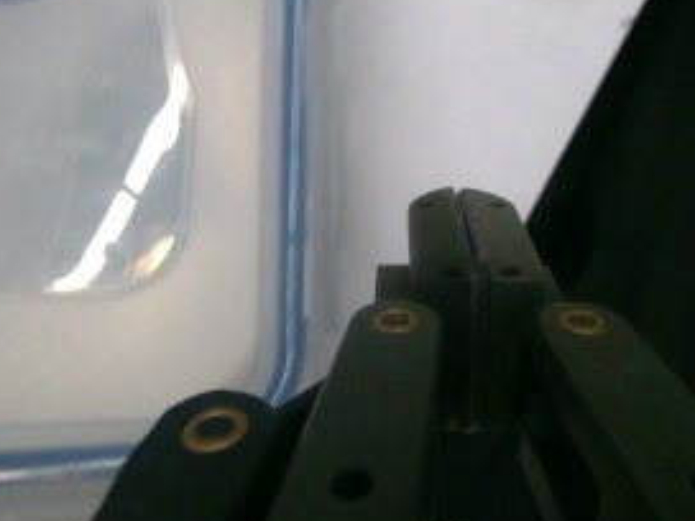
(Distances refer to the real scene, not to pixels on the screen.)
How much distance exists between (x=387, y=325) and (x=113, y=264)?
0.10 metres

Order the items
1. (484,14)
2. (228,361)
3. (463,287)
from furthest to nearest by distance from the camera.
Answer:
(484,14), (228,361), (463,287)

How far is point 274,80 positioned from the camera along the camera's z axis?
169mm

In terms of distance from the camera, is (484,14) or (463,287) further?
(484,14)

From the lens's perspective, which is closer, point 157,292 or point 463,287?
point 463,287

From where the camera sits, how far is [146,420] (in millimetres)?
147

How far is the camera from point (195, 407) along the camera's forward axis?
68 mm

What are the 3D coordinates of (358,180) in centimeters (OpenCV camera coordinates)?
(0.4, -2.4, 16.3)

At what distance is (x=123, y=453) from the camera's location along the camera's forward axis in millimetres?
145

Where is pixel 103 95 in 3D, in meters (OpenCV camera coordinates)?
(-0.069, -0.047, 0.167)

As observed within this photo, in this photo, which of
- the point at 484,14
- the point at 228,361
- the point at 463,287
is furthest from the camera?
the point at 484,14

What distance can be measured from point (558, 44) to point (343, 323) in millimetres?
115

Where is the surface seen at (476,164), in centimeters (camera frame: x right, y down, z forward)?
(3.9, -2.9, 16.5)

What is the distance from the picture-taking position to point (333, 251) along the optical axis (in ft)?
0.52

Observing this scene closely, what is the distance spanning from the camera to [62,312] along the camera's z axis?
0.500 feet

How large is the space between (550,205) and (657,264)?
45 mm

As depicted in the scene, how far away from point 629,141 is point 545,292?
120 mm

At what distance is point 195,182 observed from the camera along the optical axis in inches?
6.35

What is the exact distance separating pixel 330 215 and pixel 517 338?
0.09m

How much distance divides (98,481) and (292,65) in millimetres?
124

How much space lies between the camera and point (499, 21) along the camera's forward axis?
0.18 m

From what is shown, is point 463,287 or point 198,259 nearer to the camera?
point 463,287

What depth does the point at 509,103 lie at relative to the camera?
169 mm
